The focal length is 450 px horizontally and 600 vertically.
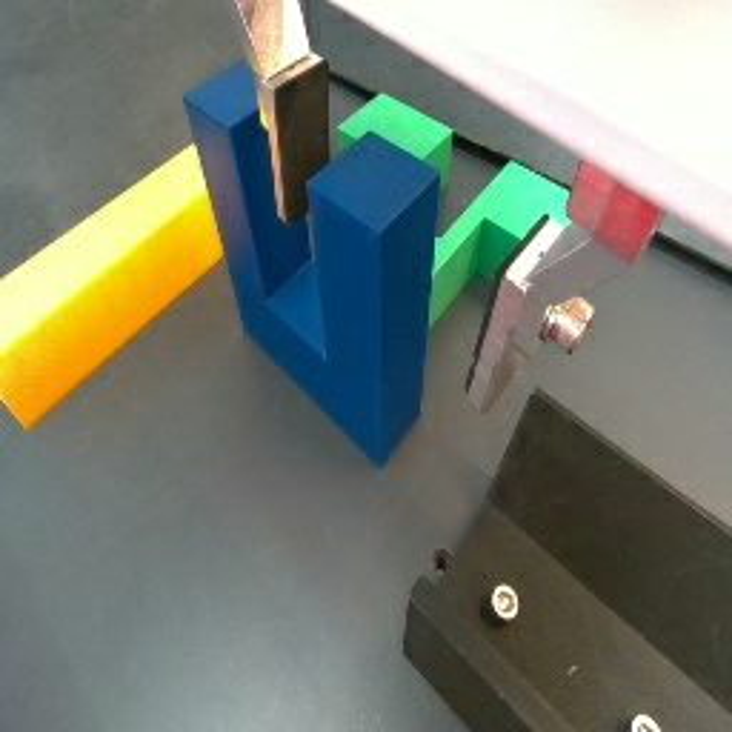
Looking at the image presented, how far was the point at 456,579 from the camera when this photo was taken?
0.562 ft

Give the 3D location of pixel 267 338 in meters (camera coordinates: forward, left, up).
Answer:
(0.227, 0.045, 0.012)

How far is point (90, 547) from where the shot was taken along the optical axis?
0.190 m

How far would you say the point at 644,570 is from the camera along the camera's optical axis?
0.514 feet

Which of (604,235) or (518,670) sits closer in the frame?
(604,235)

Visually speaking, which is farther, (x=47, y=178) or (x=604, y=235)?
(x=47, y=178)

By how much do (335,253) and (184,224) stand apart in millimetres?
140

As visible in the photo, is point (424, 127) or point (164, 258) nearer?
point (164, 258)

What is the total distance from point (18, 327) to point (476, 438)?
0.214 metres

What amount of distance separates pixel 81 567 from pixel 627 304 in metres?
0.285

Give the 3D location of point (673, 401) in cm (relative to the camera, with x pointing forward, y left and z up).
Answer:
(21.3, -15.2, -1.2)

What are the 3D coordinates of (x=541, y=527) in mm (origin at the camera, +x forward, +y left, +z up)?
(174, -72, -47)

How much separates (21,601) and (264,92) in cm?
17.8

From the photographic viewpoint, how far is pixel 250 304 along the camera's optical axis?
22.1 cm

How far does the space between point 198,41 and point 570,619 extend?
361 millimetres

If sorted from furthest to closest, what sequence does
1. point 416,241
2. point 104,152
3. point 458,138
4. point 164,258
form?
1. point 458,138
2. point 104,152
3. point 164,258
4. point 416,241

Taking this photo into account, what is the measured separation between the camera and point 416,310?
0.535 ft

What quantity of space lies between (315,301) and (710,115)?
16.2 centimetres

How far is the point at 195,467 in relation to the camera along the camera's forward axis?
0.207 metres

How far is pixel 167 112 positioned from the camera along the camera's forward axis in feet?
1.041

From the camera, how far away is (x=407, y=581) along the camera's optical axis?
0.583 ft

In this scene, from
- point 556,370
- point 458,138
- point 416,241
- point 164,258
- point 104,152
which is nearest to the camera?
point 416,241

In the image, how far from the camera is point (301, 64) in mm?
151
